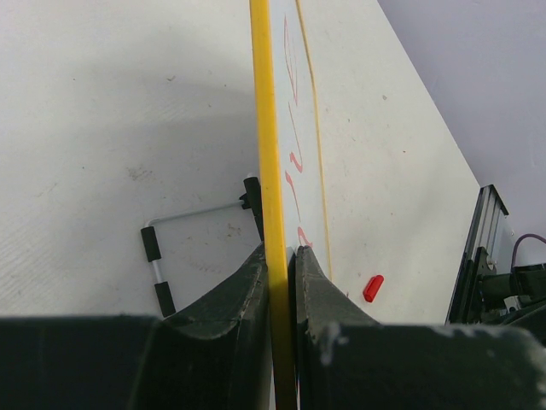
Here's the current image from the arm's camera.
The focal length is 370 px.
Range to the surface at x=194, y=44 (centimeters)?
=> Approximately 38.0 cm
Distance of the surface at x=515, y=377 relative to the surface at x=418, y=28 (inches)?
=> Approximately 32.9 in
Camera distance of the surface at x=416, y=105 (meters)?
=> Approximately 0.689 m
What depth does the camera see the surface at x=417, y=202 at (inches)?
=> Approximately 23.5 in
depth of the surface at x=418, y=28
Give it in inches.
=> Approximately 28.6 in
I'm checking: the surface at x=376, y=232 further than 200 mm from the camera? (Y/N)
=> Y
